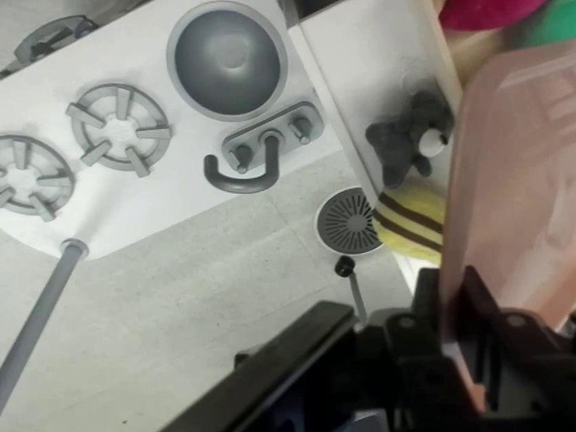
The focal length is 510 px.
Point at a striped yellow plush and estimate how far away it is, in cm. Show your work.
Pixel: (409, 210)
Edge pixels: (401, 253), (422, 186)
Apparent size = sqrt((422 - 401)**2 + (253 - 186)**2) = 70 px
Physical size ~ 5.2 cm
Depth = focal length * physical size / apparent size = 510 * 5.2 / 70 = 37.9 cm
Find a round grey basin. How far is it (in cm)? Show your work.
Pixel: (228, 59)
Edge pixels: (167, 61), (286, 61)
Apparent size = 286 - 167 = 119 px
Physical size ~ 15.9 cm
Depth = focal length * physical size / apparent size = 510 * 15.9 / 119 = 68.1 cm
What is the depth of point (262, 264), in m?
1.485
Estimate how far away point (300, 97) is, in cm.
73.2
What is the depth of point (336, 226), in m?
1.381
